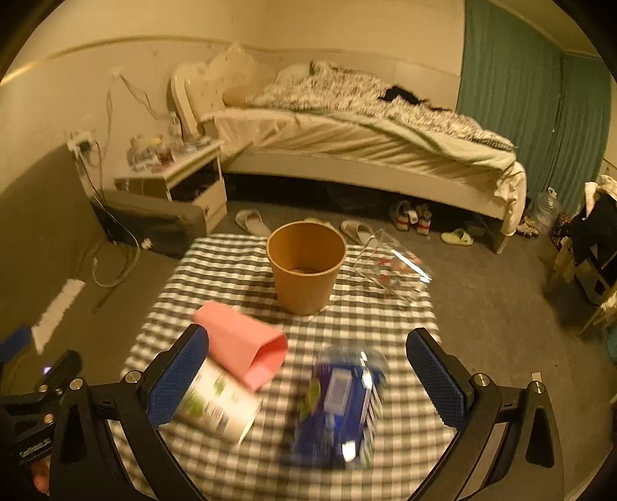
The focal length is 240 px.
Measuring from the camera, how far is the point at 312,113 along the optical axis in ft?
3.505

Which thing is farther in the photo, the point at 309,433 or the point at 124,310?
the point at 124,310

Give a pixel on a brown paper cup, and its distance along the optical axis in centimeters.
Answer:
[307,266], 34.3 centimeters

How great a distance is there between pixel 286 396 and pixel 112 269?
73.5 cm

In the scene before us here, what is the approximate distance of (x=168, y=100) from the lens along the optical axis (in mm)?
965

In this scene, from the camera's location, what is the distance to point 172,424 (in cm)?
17.6

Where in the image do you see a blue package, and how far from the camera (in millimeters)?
(339, 405), 158 millimeters

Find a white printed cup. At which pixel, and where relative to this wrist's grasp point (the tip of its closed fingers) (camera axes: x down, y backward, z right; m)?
(216,401), offset (0.080, -0.030, -0.076)

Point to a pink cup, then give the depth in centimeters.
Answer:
(243, 353), 19.3 centimeters

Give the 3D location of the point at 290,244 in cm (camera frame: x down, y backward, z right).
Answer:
(-1.9, -30.1, -2.2)

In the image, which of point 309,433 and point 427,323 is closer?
point 309,433

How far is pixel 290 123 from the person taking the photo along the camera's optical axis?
1.071 meters

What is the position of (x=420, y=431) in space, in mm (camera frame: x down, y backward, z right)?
(183, -182, 119)

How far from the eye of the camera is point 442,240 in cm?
127.8

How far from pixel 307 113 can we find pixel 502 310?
56.23 inches

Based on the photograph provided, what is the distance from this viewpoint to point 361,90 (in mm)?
1276

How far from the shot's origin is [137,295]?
53.8cm

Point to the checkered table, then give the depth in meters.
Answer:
[393,316], 0.298 meters

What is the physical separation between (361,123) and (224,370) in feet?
3.864

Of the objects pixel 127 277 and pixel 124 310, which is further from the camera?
pixel 127 277

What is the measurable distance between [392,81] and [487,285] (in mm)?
2127

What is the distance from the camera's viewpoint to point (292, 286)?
0.826 ft

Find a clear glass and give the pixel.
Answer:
(390, 266)
